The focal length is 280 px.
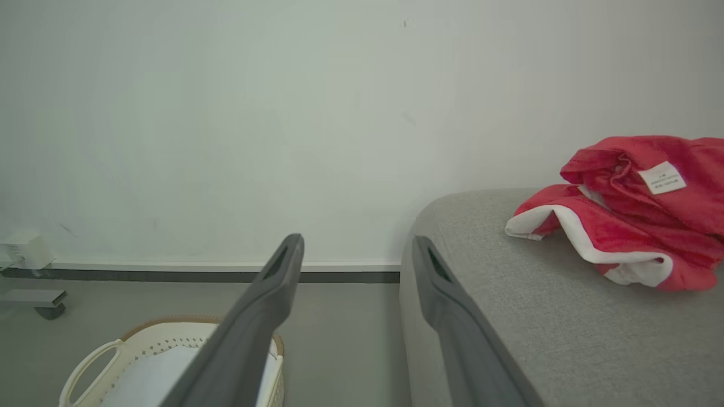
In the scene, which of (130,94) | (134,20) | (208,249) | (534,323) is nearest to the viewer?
(534,323)

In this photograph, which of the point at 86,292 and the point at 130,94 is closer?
the point at 130,94

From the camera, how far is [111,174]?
0.626 m

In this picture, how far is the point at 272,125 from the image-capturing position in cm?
56.0

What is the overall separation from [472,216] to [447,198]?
0.093 m

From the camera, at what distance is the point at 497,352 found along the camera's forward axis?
0.062m

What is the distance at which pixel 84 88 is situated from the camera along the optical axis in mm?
529

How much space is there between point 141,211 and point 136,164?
13.0 centimetres

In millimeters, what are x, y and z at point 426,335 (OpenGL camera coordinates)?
(78, -131, -328)

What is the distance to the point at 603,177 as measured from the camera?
268 mm

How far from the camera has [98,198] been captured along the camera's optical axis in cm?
66.1

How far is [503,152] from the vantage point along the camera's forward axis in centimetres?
57.1

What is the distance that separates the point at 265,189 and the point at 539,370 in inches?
23.30

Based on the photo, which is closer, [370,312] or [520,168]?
[520,168]

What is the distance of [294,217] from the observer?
67.2 centimetres

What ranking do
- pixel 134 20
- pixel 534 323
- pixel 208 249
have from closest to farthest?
pixel 534 323, pixel 134 20, pixel 208 249

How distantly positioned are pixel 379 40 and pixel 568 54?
0.339 metres

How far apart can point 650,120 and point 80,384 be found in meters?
1.272

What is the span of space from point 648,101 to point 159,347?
104.8cm

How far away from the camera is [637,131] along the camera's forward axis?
1.735 feet

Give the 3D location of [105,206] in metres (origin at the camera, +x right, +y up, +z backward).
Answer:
(-0.643, 0.051, -0.672)

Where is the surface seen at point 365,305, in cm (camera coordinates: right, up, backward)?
(1.0, -20.4, -70.8)

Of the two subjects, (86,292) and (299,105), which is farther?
(86,292)
